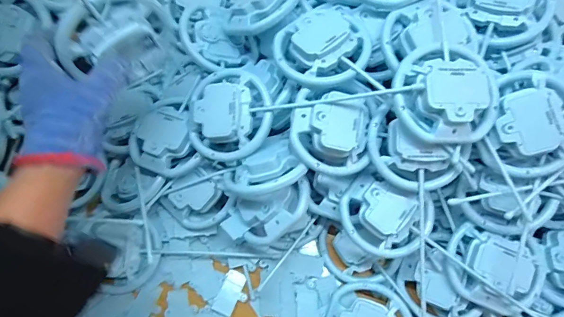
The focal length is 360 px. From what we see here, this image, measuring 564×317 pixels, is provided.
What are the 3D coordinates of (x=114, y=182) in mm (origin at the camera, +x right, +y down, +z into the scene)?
(-217, 32, 463)

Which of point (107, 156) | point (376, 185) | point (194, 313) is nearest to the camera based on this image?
point (376, 185)

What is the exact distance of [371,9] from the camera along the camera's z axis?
413 mm

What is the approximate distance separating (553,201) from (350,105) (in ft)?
0.804

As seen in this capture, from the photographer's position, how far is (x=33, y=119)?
301 mm

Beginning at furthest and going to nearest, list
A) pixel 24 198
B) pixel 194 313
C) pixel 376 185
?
pixel 194 313 → pixel 376 185 → pixel 24 198

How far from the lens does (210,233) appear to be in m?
0.456

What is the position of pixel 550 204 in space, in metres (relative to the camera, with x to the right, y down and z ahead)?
(0.292, 0.050, 0.388)

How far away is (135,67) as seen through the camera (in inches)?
14.04

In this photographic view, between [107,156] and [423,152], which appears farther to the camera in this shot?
[107,156]

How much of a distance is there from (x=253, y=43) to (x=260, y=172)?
0.653 ft

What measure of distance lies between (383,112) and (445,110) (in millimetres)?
66

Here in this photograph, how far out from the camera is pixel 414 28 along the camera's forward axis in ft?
1.228

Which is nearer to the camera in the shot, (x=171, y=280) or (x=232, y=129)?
(x=232, y=129)

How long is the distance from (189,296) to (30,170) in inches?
10.00

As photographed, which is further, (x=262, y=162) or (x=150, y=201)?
(x=150, y=201)

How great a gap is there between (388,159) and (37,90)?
329 millimetres

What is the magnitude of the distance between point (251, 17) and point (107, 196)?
0.949ft

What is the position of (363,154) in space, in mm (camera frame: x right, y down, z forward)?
(86, -5, 381)

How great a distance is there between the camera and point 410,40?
37.2 cm

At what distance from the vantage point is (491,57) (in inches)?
16.30

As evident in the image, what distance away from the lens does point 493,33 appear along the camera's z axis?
40.3 cm

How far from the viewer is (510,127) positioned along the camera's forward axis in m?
0.347
